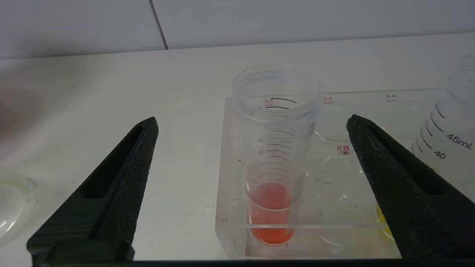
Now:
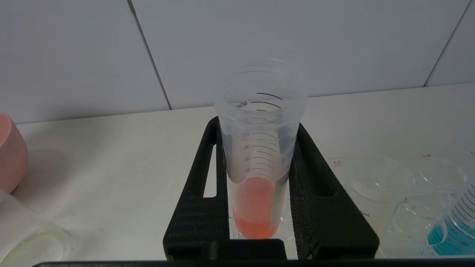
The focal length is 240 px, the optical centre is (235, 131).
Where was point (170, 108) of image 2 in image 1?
[166, 48]
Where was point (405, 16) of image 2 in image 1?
out of view
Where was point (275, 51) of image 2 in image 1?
out of view
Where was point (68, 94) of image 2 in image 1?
[39, 22]
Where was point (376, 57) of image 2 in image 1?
out of view
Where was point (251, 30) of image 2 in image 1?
out of view
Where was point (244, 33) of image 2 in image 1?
out of view
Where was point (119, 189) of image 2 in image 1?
[99, 135]
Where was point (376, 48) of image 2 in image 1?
out of view
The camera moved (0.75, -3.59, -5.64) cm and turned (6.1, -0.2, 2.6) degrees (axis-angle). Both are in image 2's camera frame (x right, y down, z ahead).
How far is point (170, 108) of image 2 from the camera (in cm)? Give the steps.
In image 1: (166, 48)
Lens distortion: small
Without the rotation = (166, 48) rotated by (-6.1, 0.2, -2.6) degrees = (166, 79)
Disparity in y = 79 - 108 = -29 px
Pixels from centre = 79 - 131 = -52 px
Depth = (focal length × move down - pixels from centre × move ahead) / disparity = (240 × (-3.59) - (-52) × (-5.64)) / (-29) = (-861.6 - 293.28) / (-29) = -1154.88 / (-29) = 39.8 cm
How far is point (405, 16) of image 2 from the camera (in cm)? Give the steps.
In image 1: out of view, so can't triangulate
Depth by eye ≈ 29.4 cm
